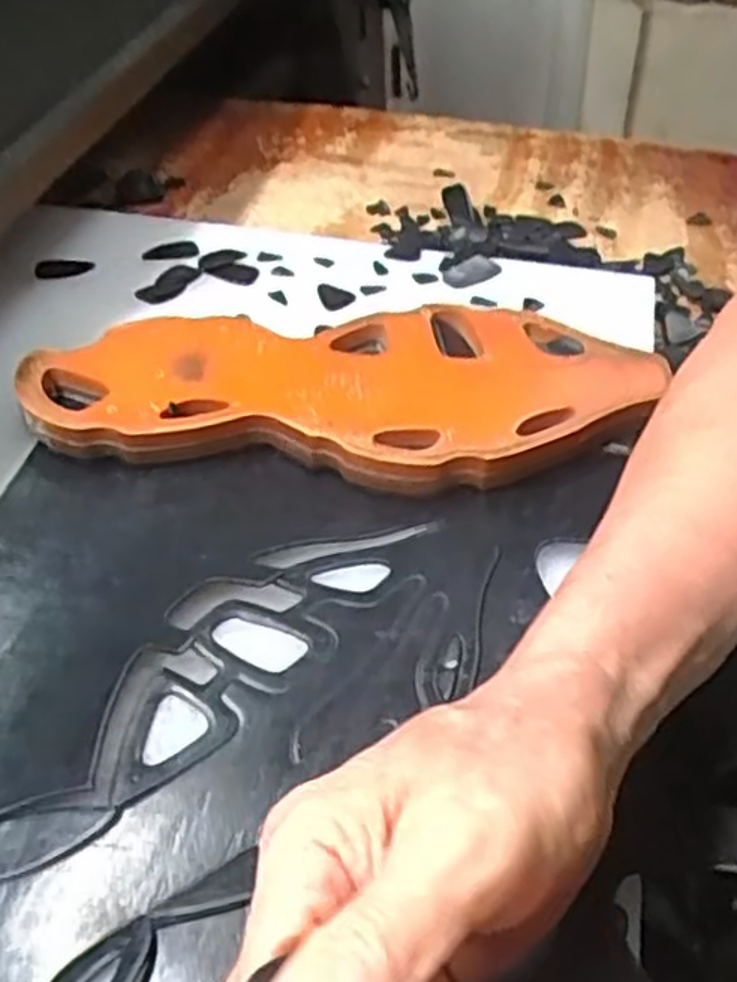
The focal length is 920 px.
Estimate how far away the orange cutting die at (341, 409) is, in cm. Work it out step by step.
Opposite edges: (13, 388), (668, 388)
Physical size ≈ 34.1 cm
Apparent size = 668 − 13 = 655 px
Depth = focal length × physical size / apparent size = 920 × 34.1 / 655 = 47.9 cm
